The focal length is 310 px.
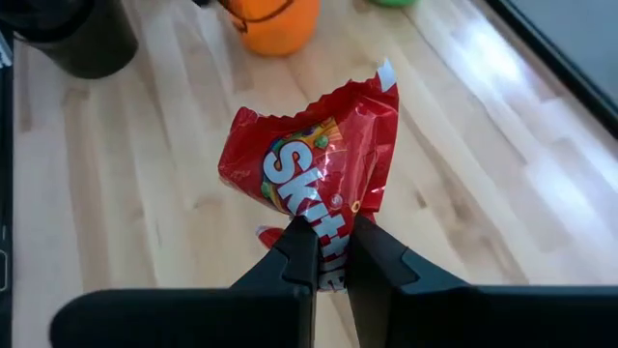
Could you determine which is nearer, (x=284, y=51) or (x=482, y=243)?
(x=482, y=243)

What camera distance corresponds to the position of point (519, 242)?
34.6cm

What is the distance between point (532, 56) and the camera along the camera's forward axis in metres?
0.463

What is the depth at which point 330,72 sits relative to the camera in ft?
1.473

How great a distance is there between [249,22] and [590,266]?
1.575 ft

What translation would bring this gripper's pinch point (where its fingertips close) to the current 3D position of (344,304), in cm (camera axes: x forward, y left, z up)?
(21.1, -2.7, -11.5)

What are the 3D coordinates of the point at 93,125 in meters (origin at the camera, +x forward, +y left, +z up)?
(0.411, 0.283, 0.063)

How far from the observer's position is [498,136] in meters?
0.404

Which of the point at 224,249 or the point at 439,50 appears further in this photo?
the point at 439,50

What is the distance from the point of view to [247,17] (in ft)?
1.253

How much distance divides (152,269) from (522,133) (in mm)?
478

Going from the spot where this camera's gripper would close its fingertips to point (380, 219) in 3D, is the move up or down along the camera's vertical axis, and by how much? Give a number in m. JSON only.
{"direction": "down", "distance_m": 0.035}

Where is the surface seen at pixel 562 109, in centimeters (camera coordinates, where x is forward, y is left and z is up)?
(42.2, -34.7, 8.6)

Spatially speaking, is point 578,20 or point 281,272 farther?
point 578,20

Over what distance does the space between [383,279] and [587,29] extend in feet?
2.111

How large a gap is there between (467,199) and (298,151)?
34.3 cm

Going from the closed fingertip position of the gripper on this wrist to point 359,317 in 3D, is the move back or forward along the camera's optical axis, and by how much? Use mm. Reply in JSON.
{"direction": "back", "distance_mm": 27}

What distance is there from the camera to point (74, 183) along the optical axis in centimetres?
37.6

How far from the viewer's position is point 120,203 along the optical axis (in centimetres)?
36.5

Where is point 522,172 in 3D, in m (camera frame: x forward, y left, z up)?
(0.382, -0.265, 0.001)

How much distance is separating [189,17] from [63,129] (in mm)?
249

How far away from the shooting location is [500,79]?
0.444 m

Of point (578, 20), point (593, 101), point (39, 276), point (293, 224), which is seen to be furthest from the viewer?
point (578, 20)

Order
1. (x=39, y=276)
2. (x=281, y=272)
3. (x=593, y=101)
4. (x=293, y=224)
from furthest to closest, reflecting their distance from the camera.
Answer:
(x=593, y=101) > (x=39, y=276) > (x=293, y=224) > (x=281, y=272)

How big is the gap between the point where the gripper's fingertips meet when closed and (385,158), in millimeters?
30

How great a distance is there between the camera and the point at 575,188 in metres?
0.373

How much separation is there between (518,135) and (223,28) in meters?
0.449
